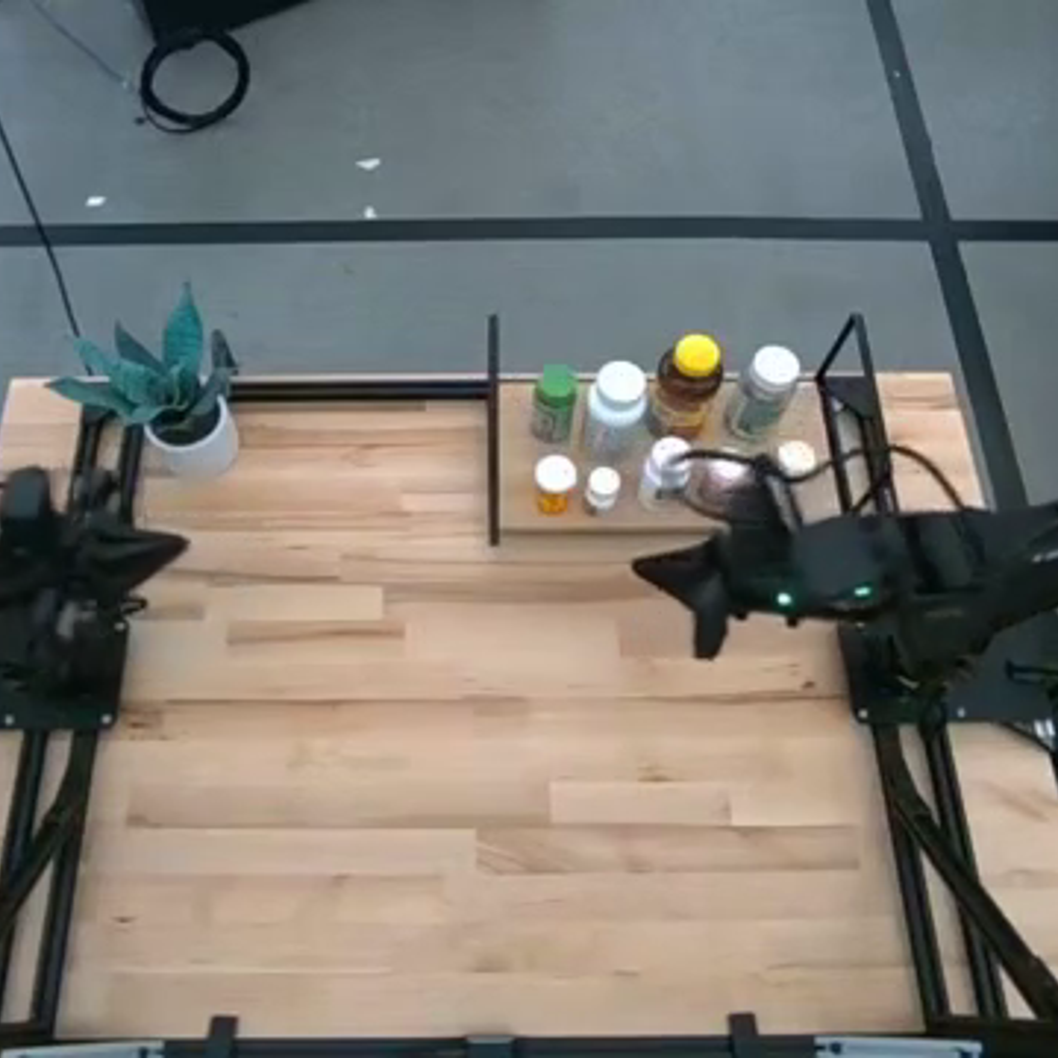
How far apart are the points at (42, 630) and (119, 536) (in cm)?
10.6
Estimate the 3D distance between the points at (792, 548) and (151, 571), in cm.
52.0
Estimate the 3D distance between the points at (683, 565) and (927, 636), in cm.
28.7
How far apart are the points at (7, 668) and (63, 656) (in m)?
0.25
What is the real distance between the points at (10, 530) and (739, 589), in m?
0.57
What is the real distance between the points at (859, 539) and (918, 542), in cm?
8.4
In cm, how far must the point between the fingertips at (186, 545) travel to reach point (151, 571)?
3.5
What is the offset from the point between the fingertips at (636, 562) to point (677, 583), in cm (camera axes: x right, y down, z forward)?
3.1, 1.7, -2.9
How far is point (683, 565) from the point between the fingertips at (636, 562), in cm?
5.3
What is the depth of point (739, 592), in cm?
77.1
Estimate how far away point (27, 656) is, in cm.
90.0
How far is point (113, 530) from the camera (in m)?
0.75
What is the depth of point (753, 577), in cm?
76.3
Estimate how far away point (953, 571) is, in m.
0.70
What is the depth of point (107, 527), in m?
0.75
